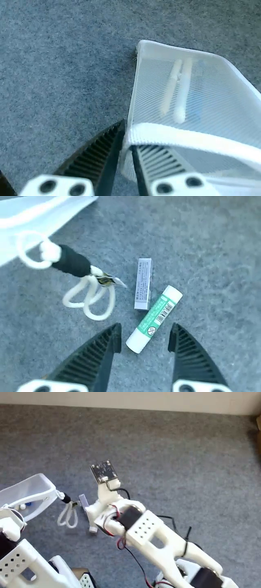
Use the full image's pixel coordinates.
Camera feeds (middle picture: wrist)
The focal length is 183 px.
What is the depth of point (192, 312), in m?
0.207
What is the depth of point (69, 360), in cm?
9.0
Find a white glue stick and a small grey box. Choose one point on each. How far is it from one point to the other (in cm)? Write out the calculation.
White glue stick: pixel (154, 318), depth ≈ 20.2 cm
Small grey box: pixel (143, 283), depth ≈ 21.2 cm
Gap across the image ≈ 4.1 cm
Depth gap = 21.2 − 20.2 = 1.0 cm
Distance = √(gap across the image² + depth gap²) = √(4.1² + 1.0²) = 4.2 cm
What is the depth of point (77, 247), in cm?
26.4
